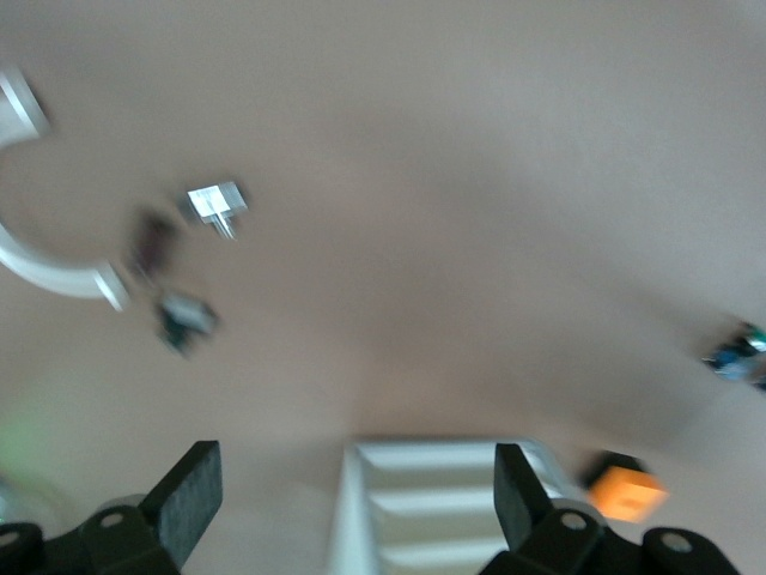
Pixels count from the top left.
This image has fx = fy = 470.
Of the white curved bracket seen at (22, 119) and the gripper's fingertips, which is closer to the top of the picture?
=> The white curved bracket seen at (22, 119) is nearer the top of the picture than the gripper's fingertips.
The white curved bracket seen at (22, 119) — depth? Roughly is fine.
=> Maybe 38 cm.
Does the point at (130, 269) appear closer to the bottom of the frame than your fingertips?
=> No.
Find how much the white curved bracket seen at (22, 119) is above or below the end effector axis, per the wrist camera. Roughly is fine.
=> It's 19 cm up.
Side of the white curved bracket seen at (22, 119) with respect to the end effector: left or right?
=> Looks like left.
